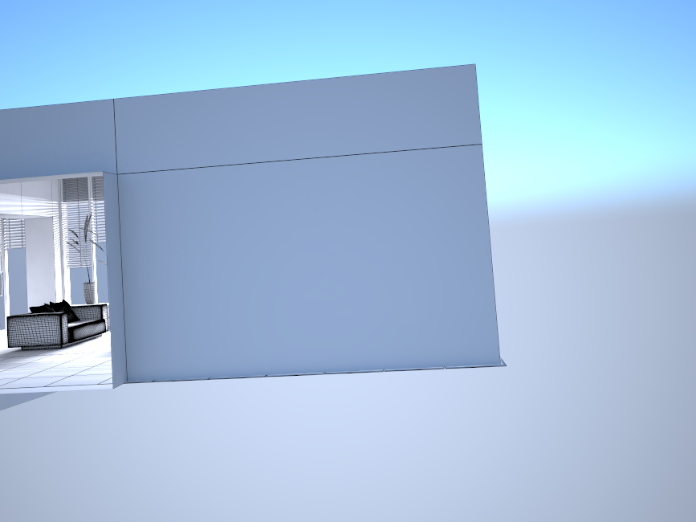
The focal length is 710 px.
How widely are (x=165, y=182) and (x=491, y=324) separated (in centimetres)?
371

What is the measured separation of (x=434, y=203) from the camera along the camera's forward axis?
23.8ft

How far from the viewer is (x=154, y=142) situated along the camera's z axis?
7506mm

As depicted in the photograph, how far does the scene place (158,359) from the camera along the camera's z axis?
24.8 ft

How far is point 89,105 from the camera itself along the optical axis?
7.56 meters

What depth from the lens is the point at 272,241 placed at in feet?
24.3

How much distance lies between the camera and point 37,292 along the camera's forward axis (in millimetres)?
13881

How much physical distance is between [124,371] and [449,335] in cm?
343

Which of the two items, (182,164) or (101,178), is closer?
(182,164)

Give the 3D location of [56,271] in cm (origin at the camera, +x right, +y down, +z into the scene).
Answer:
(-577, 20, 1390)

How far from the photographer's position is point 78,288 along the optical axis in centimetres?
2353

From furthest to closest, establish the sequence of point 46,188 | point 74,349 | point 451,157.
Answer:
point 46,188 > point 74,349 > point 451,157

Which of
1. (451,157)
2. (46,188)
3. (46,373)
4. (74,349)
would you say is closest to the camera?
(451,157)

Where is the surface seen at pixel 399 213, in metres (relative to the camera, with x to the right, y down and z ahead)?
(0.53, -0.49, 7.29)

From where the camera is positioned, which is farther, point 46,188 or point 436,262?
point 46,188

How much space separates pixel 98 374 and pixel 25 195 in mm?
6109

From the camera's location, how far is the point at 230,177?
7.44m

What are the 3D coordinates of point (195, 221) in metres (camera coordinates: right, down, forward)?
(-1.63, -0.42, 7.49)

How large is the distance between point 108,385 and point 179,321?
38.1 inches

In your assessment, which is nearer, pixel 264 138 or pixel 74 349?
pixel 264 138

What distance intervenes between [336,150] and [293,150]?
460mm

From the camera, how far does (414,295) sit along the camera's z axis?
7305 millimetres

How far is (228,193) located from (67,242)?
7821mm
